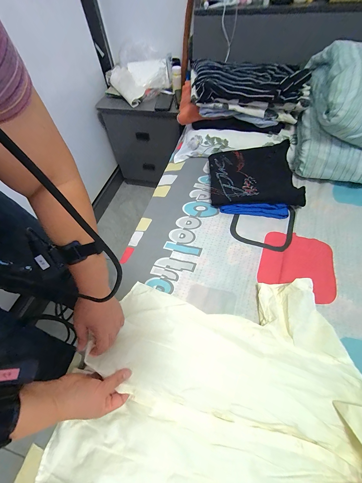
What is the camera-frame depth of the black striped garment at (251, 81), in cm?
71.6
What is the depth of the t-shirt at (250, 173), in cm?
68.3
